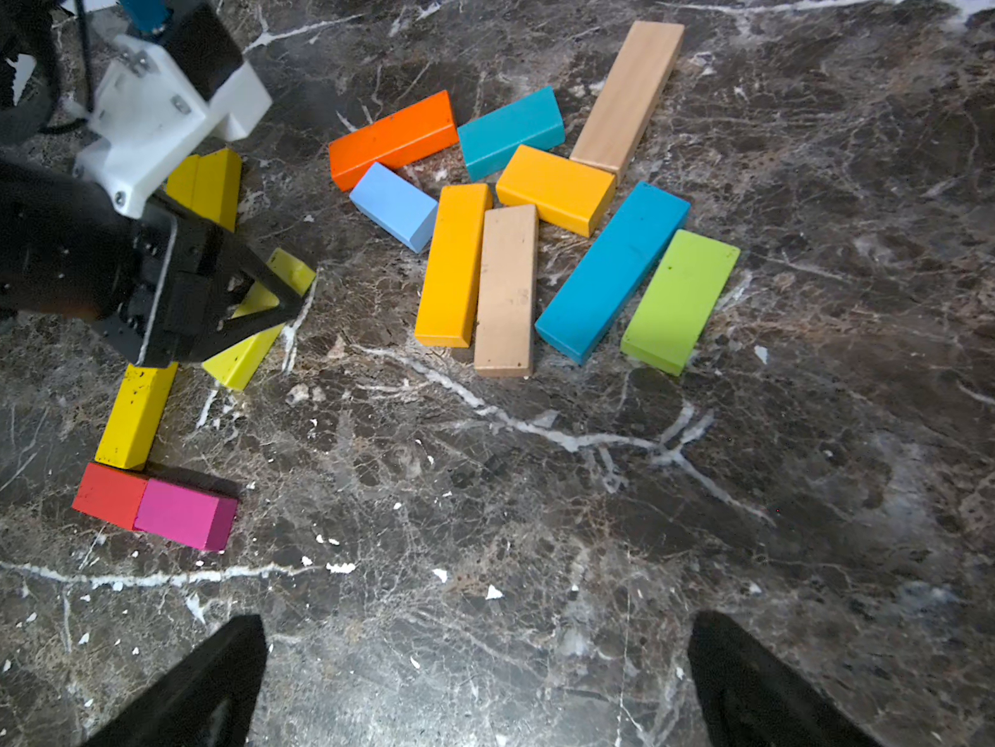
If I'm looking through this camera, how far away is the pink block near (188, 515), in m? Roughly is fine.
0.25
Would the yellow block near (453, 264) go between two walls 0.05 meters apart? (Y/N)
Y
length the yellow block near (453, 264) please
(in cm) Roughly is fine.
9
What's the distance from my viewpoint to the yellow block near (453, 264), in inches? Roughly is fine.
10
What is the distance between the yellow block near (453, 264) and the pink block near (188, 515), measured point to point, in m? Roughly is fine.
0.21
